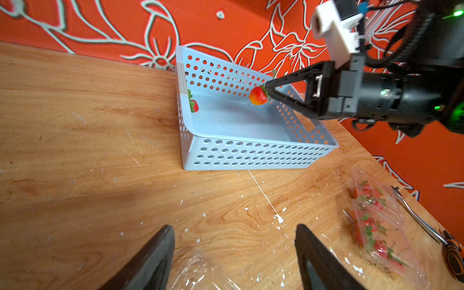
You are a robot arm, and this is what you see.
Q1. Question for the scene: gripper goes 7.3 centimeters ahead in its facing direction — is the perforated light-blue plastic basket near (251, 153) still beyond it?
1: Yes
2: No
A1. 1: Yes

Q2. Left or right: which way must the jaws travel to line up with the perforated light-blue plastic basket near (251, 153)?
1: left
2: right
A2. 2: right

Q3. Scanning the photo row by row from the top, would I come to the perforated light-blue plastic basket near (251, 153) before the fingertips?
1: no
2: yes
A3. 2: yes

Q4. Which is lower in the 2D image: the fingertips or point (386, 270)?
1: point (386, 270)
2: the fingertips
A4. 1: point (386, 270)

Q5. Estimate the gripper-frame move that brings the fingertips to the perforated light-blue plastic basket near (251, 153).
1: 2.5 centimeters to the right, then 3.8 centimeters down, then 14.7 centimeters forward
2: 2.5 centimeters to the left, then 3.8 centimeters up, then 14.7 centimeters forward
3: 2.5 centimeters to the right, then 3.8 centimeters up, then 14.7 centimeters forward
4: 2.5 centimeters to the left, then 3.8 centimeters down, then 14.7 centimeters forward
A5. 1: 2.5 centimeters to the right, then 3.8 centimeters down, then 14.7 centimeters forward

